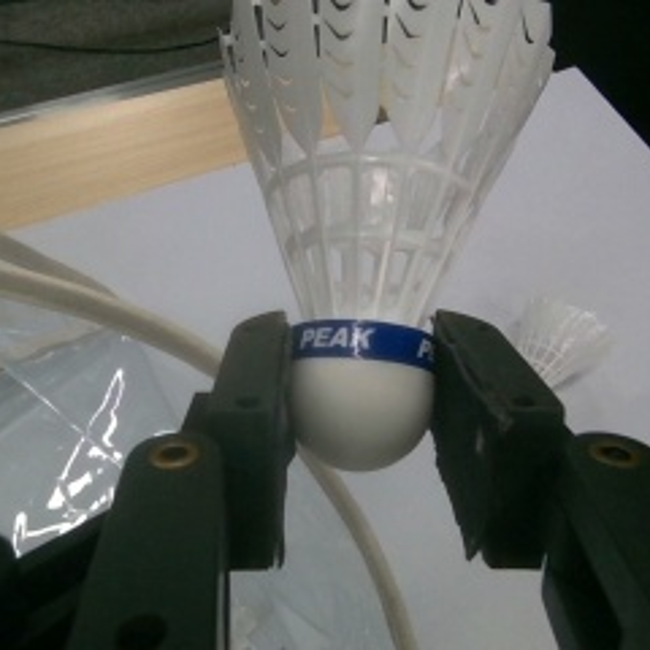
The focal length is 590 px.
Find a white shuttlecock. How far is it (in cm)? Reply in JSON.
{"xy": [559, 337], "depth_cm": 38.1}
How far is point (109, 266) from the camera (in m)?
0.372
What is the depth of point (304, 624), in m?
0.307
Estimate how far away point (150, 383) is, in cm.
34.5
